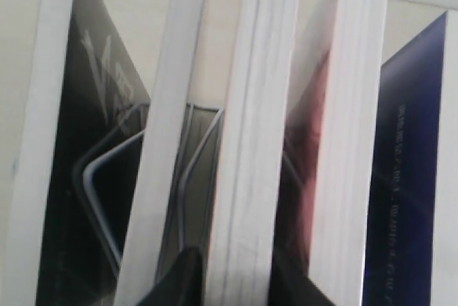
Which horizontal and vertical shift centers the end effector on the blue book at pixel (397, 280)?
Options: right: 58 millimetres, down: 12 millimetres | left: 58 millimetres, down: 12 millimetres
right: 58 millimetres, down: 12 millimetres
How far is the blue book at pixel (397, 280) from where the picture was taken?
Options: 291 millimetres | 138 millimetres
138 millimetres
